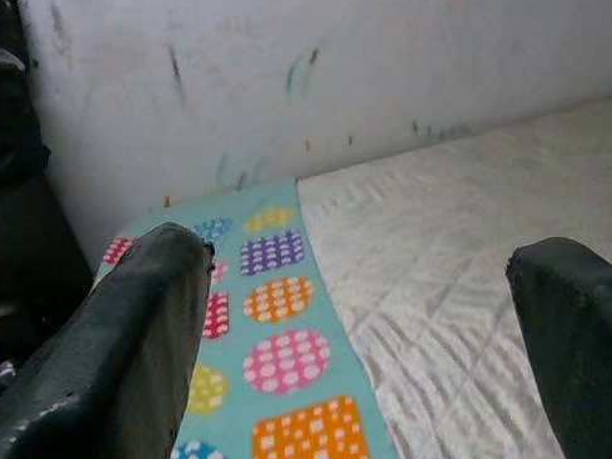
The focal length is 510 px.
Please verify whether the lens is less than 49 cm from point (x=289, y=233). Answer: Nope.
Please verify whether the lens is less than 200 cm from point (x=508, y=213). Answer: Yep.
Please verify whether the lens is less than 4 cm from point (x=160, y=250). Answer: Nope.
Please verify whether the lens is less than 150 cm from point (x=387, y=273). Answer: Yep.
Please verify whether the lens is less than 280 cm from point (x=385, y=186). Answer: Yep.
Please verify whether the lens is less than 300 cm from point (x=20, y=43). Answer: Yep.
